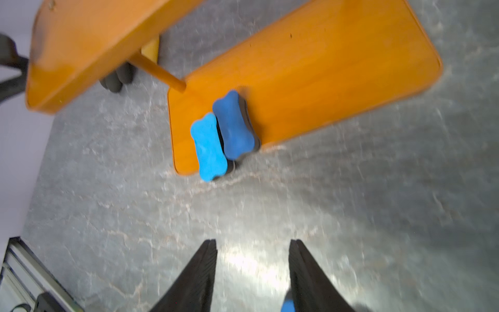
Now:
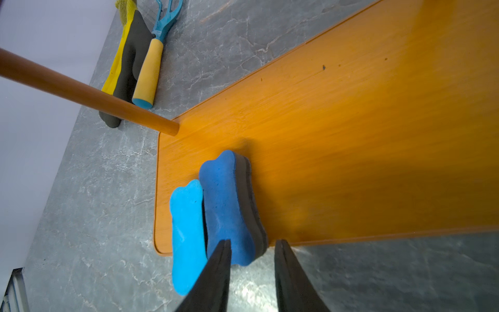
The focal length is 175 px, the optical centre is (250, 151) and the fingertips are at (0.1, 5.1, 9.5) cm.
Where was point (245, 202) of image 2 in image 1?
[246, 120]
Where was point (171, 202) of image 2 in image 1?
[192, 131]
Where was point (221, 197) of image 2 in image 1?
[230, 118]
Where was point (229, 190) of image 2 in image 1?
[236, 113]
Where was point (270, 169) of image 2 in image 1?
[260, 102]
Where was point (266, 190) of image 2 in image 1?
[257, 116]
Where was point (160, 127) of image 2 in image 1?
[173, 83]
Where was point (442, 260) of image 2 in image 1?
[350, 133]
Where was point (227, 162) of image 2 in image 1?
[233, 97]
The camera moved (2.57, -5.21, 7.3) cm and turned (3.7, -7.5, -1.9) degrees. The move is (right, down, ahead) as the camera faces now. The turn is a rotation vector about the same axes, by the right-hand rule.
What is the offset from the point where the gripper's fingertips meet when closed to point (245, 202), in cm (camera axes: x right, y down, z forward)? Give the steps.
Match in image 1: (246, 120)
Lens distortion: small, but non-square pixels can throw off triangulation
Depth ≈ 11.9 cm
Right of the camera ≈ -0.4 cm
Down from the camera ≈ 3.2 cm
From the fingertips = (right, down, depth) − fingertips = (-0.4, 3.2, 11.9) − (0.1, 5.1, 9.5) = (-0.5, -1.9, 2.4) cm
Between the fingers? no
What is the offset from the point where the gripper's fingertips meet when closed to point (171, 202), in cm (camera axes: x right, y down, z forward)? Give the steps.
Match in image 1: (192, 131)
Lens distortion: small, but non-square pixels can throw off triangulation
Depth ≈ 14.7 cm
Right of the camera ≈ -6.6 cm
Down from the camera ≈ 4.0 cm
From the fingertips = (right, down, depth) − fingertips = (-6.6, 4.0, 14.7) − (0.1, 5.1, 9.5) = (-6.7, -1.1, 5.2) cm
Between the fingers? no
